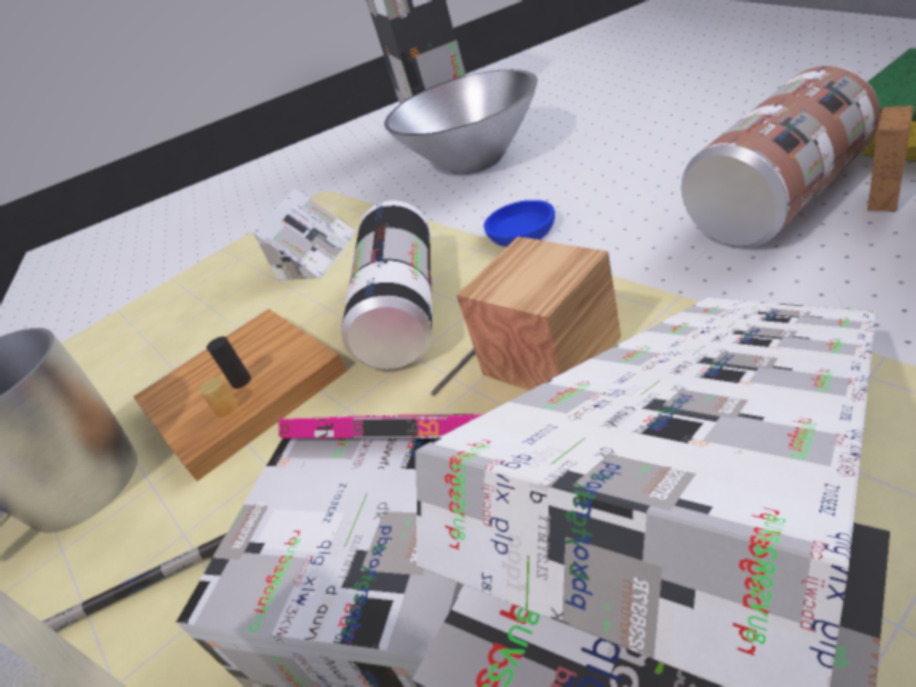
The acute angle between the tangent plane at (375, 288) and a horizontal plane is 4°.
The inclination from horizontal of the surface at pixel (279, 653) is 90°.
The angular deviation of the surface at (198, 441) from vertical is 90°.
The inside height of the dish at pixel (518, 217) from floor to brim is 0.3 inches.
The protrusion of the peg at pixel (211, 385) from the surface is 0.8 inches.
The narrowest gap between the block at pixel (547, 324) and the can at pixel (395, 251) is 1.3 inches.
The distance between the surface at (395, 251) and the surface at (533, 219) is 5.2 inches.
